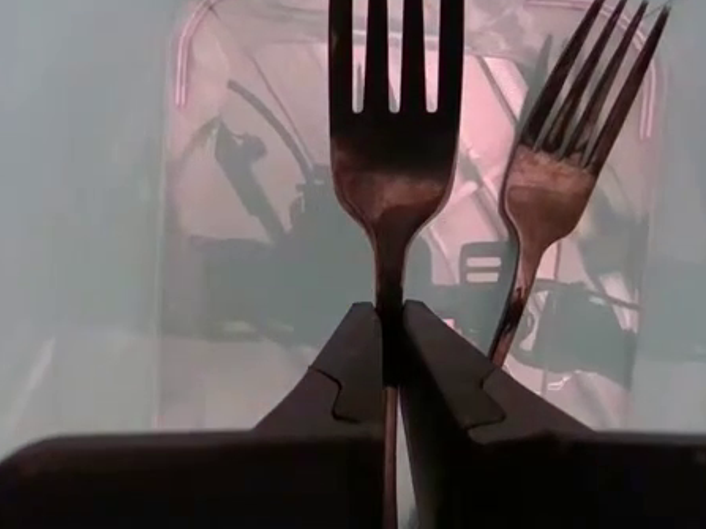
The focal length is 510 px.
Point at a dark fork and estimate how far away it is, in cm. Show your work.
Pixel: (561, 152)
Edge pixels: (511, 153), (590, 190)
Span in the image = sqrt((590 - 511)^2 + (190 - 153)^2) = 87 px
Physical span: about 2.5 cm
Depth = focal length * physical span / span in the image = 510 * 2.5 / 87 = 14.7 cm
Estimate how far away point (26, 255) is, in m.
0.16
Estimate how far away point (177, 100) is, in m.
0.16
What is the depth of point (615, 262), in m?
0.16
